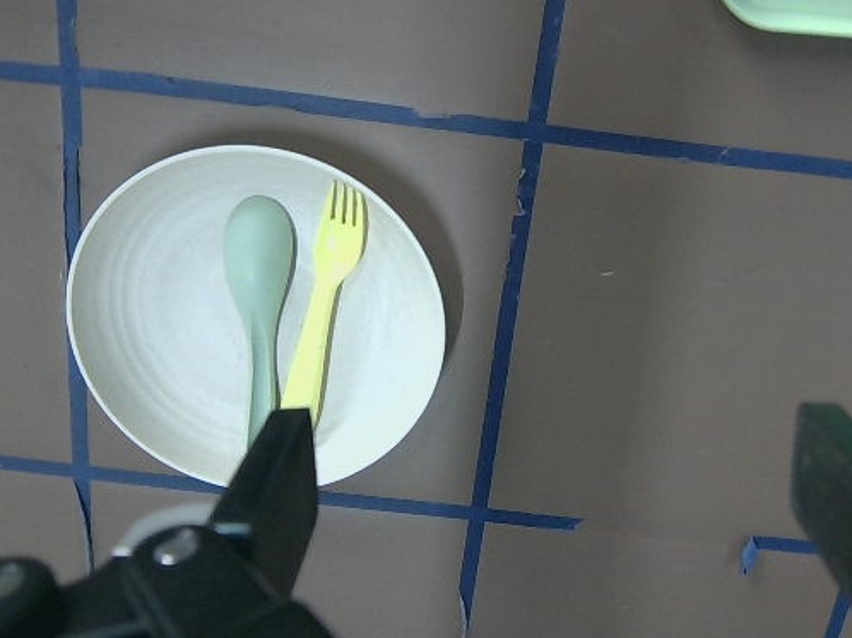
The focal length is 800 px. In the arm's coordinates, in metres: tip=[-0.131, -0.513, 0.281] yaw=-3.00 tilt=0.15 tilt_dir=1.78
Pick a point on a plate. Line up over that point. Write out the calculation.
Plate: pixel (158, 339)
Where the gripper would land: (522, 125)
Gap right in the image ≈ -0.204 m
Gap up in the image ≈ -0.116 m
Image right, in the arm's axes = (cos(yaw), sin(yaw)) = (cos(-3.00), sin(-3.00)) = (-0.990, -0.141)
Image up, in the arm's axes = (-sin(yaw), cos(yaw)) = (0.141, -0.990)
Move = gap right × image right + gap up × image up = -0.204 × (-0.990, -0.141) + (-0.116) × (0.141, -0.990) = (0.186, 0.144) m
Target = tip + move = (-0.131, -0.513) + (0.186, 0.144) = (0.055, -0.369) m
Distance to move = √(0.186² + 0.144²) = 0.235 m
Already lined up (within 0.02 m)? 0.235 ≥ 0.02, so no
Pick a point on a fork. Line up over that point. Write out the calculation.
Fork: pixel (324, 310)
Where the gripper would land: (522, 125)
Gap right in the image ≈ -0.109 m
Gap up in the image ≈ -0.098 m
Image right, in the arm's axes = (cos(yaw), sin(yaw)) = (cos(-3.00), sin(-3.00)) = (-0.990, -0.141)
Image up, in the arm's axes = (-sin(yaw), cos(yaw)) = (0.141, -0.990)
Move = gap right × image right + gap up × image up = -0.109 × (-0.990, -0.141) + (-0.098) × (0.141, -0.990) = (0.094, 0.112) m
Target = tip + move = (-0.131, -0.513) + (0.094, 0.112) = (-0.037, -0.401) m
Distance to move = √(0.094² + 0.112²) = 0.146 m
Already lined up (within 0.02 m)? 0.146 ≥ 0.02, so no
